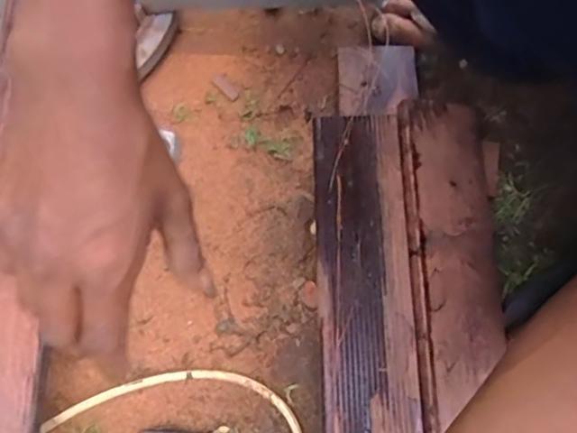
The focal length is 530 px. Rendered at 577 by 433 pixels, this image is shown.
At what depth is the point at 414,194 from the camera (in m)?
0.533

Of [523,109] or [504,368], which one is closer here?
[504,368]

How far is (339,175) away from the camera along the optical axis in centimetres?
54.1

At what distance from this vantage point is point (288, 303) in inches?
21.92

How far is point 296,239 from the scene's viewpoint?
0.575 metres

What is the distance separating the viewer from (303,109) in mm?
624

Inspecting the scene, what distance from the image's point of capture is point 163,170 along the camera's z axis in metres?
0.268

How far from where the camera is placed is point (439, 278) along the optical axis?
1.678 feet

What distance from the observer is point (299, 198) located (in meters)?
0.587

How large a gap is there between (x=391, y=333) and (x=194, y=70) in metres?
0.381

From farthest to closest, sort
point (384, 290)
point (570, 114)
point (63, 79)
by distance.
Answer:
point (570, 114), point (384, 290), point (63, 79)

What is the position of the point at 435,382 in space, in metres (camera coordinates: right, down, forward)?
(0.134, 0.150, 0.484)

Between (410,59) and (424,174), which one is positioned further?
(410,59)

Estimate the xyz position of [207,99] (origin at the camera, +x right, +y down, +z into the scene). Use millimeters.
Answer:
(-95, -138, 628)

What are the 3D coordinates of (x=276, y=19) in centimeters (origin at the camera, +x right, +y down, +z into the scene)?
(-1.5, -24.5, 66.3)

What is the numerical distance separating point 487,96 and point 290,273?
0.303 meters

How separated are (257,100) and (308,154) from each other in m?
0.090

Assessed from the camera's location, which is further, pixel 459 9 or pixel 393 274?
pixel 393 274

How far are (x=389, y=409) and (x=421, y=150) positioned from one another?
254 mm

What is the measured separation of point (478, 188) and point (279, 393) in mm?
294

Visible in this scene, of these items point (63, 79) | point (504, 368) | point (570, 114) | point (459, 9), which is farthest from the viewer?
point (570, 114)

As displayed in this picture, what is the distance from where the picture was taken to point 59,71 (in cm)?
24.5

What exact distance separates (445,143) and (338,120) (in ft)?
0.374
